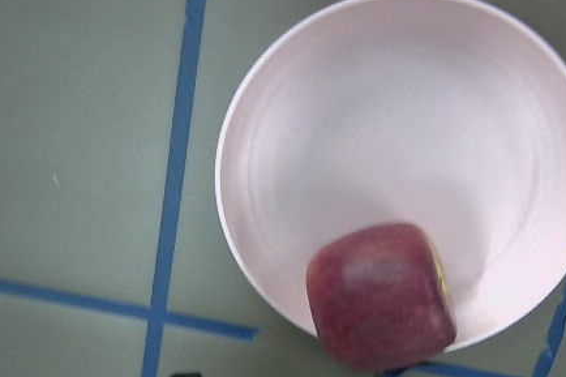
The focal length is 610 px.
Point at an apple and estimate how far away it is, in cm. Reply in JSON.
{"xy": [378, 295], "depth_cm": 29.4}
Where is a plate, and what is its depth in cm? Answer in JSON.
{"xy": [416, 106], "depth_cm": 32.8}
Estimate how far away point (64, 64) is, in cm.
33.1
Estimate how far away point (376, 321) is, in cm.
29.5
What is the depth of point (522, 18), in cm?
31.5
